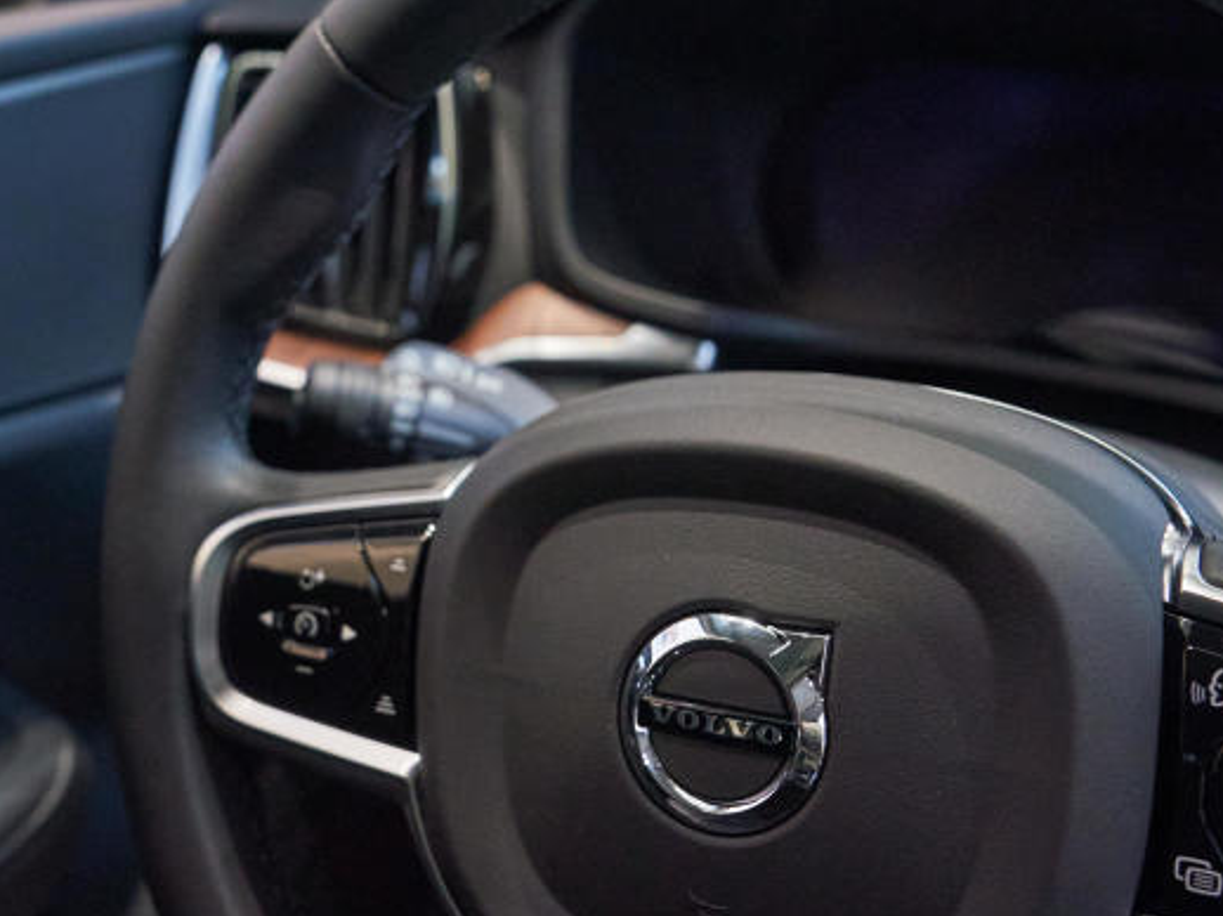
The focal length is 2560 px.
the steering wheel spoke @ [319, 617] physical width: 70 millimeters
the volvo logo emblem width across: 48 millimeters
the volvo logo emblem range from camera: 560 millimeters
